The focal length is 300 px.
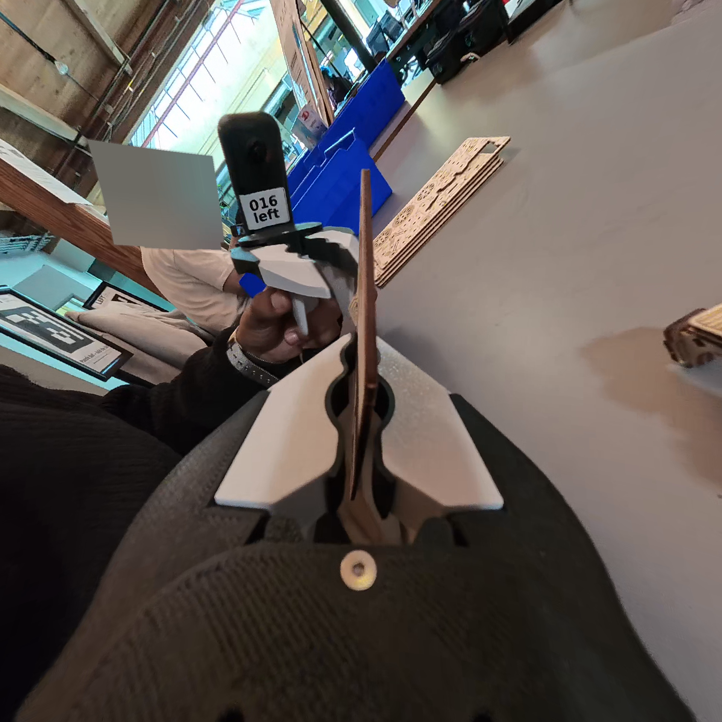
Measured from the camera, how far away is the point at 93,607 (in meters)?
0.049

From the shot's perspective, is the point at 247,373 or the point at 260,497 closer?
the point at 260,497

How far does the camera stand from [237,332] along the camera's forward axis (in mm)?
299

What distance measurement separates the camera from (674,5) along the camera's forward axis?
214mm

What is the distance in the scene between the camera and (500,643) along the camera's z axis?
42mm

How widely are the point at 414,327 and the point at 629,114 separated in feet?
0.654

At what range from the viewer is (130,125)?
4.555m

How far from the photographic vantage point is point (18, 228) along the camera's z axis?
4127mm

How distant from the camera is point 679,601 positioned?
0.288ft

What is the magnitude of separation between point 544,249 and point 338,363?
0.170 metres

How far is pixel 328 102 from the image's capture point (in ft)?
3.225

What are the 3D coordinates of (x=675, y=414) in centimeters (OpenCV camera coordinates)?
(11.4, 1.9, 11.0)

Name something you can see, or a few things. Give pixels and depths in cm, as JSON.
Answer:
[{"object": "blue bin", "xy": [343, 172], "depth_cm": 44.7}]

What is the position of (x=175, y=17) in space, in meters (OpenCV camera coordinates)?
(-2.617, -4.844, 4.272)

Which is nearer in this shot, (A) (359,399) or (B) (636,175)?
(A) (359,399)

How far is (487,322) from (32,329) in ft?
3.105

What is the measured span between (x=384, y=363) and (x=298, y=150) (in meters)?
5.499

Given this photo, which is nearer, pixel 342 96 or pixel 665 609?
pixel 665 609
